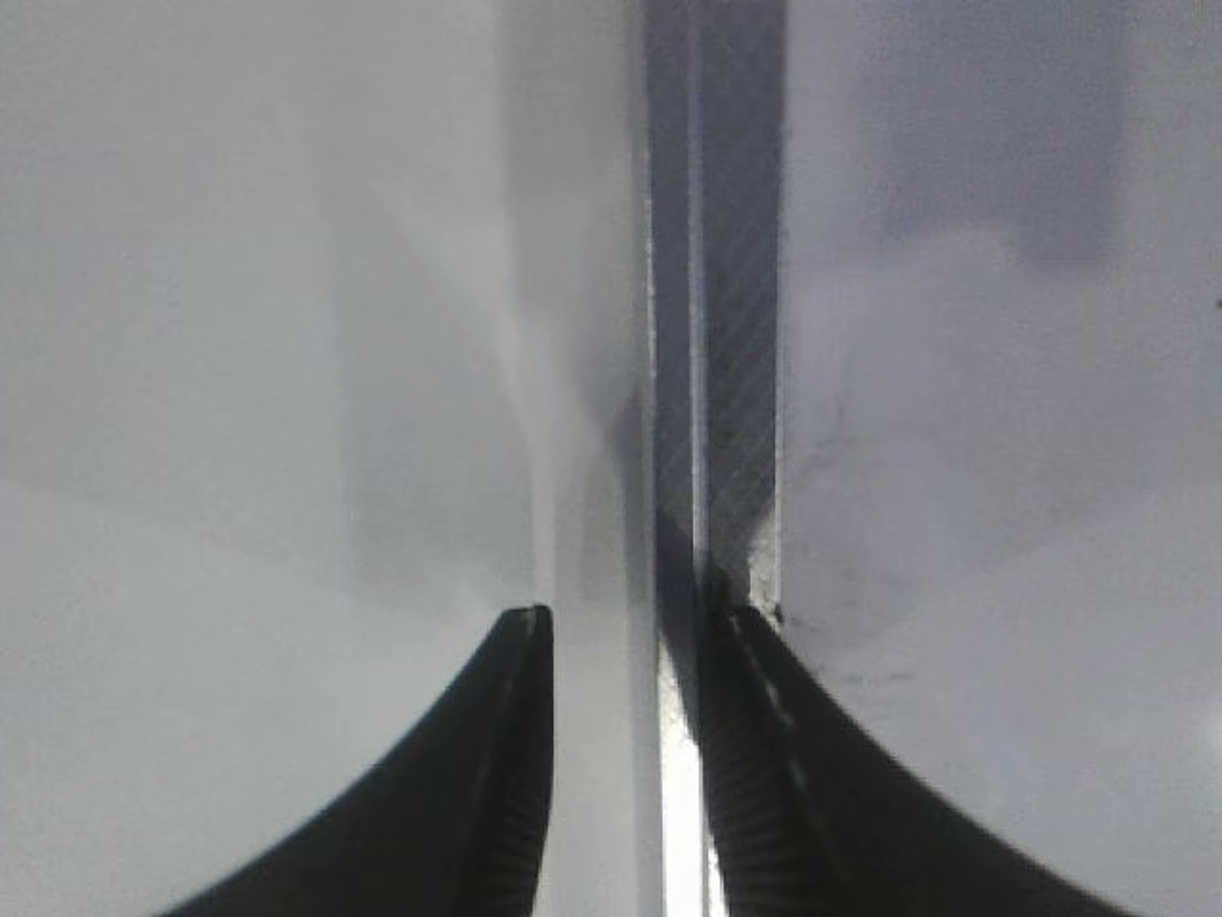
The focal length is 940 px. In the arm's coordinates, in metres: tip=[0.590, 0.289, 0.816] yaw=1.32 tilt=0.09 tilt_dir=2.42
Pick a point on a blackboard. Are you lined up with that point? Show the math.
Blackboard: at (734, 383)
Where the gripper would land: (631, 685)
Gap right in the image ≈ 0.011 m
Gap up in the image ≈ 0.042 m
Image right, in the arm's axes = (cos(yaw), sin(yaw)) = (cos(1.32), sin(1.32)) = (0.248, 0.969)
Image up, in the arm's axes = (-sin(yaw), cos(yaw)) = (-0.969, 0.248)
Move = gap right · image right + gap up · image up = 0.011 · (0.248, 0.969) + 0.042 · (-0.969, 0.248) = (-0.038, 0.021) m
New position = tip + move = (0.590, 0.289) + (-0.038, 0.021) = (0.552, 0.310) m
Length of the move = √((-0.038)² + 0.021²) = 0.043 m
Lined up (within 0.02 m)? 0.043 ≥ 0.02, so no
